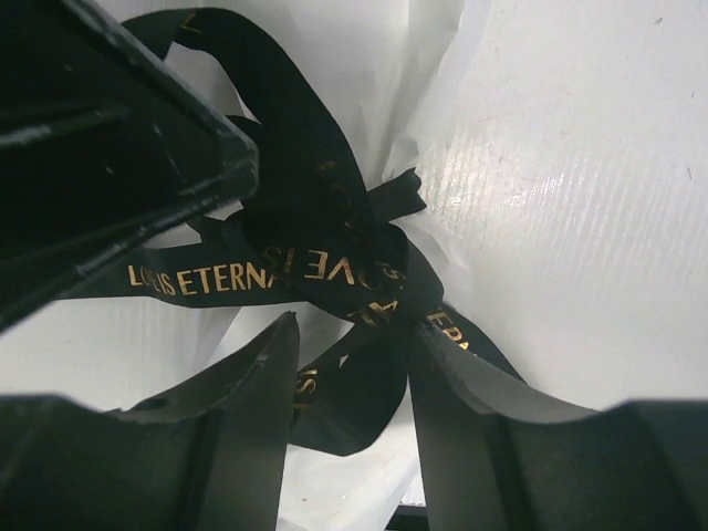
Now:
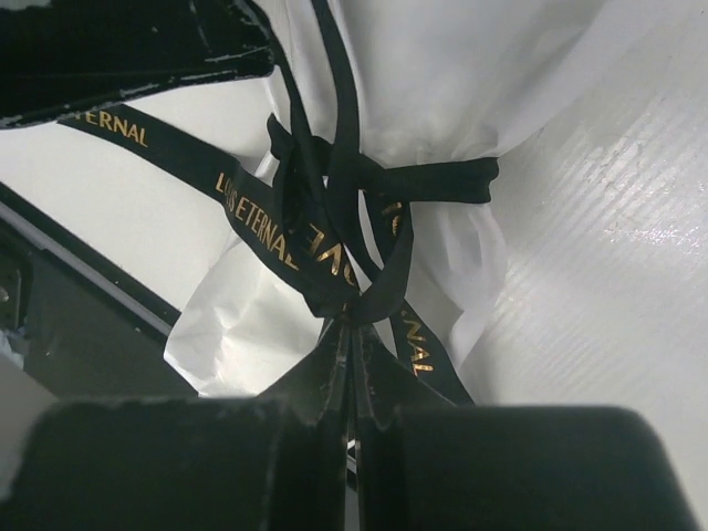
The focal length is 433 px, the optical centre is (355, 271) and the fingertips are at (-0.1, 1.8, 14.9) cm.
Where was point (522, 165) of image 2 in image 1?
[431, 169]
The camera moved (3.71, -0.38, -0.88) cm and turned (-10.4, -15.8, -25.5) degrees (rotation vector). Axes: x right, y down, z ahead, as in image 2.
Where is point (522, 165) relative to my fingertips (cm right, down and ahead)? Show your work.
Same point in image 1: (431, 169)
Lens distortion: small
Corrected for the turn = (431, 169) rotated by (10.4, 15.8, 25.5) degrees = (633, 148)
Parallax in x = 633 − 522 = 111 px
Pixels from centre = 633 − 355 = 278 px
Depth = (focal length × move right − pixels from centre × move ahead) / parallax = (433 × 3.71 − 278 × (-0.88)) / 111 = (1606.43 − (-244.64)) / 111 = 1851.07 / 111 = 16.7 cm
Right of the camera = (x − centre x) × depth / focal length = (522 − 355) × 16.7 / 433 = 6.4 cm
Down from the camera = (y − centre y) × depth / focal length = (165 − 271) × 16.7 / 433 = -4.1 cm
From the fingertips = (right, down, depth) − fingertips = (6.4, -4.1, 16.7) − (-0.1, 1.8, 14.9) = (6.5, -5.9, 1.8) cm
Between the fingers? no
